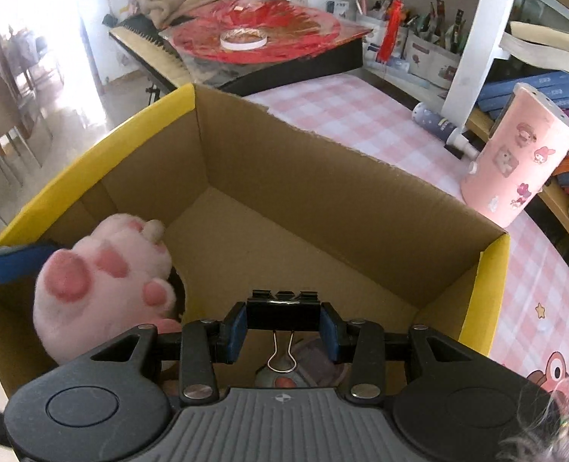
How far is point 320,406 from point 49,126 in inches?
108.50

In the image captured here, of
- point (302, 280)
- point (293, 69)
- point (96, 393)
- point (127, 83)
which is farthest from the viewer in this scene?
point (127, 83)

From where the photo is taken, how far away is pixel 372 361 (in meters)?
0.067

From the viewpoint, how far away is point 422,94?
44.8 cm

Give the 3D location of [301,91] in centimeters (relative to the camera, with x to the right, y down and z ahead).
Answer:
(2.8, -21.9, 40.8)

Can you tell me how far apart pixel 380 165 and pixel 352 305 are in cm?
12.0

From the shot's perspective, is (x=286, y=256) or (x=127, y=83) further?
(x=127, y=83)

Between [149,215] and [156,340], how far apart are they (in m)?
0.168

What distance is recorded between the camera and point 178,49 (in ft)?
1.247

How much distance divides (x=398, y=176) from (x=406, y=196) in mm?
13

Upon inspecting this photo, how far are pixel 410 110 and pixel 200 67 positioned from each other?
340 mm

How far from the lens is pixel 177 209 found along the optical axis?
0.832ft

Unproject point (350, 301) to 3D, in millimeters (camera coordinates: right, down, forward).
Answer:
(53, 57, 222)

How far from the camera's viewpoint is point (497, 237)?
125 mm

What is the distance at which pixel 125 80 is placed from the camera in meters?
1.911

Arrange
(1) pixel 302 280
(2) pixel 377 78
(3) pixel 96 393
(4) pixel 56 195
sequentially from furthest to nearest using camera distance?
(2) pixel 377 78 > (1) pixel 302 280 > (4) pixel 56 195 > (3) pixel 96 393

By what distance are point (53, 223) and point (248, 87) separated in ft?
1.085

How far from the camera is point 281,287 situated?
0.228 meters

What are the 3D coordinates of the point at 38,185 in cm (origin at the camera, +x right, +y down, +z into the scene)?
(-160.7, -31.6, 132.8)

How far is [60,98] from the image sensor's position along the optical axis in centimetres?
190.8

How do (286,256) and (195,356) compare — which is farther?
(286,256)

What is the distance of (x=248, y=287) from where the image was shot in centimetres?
22.7

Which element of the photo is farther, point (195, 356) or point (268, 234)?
point (268, 234)
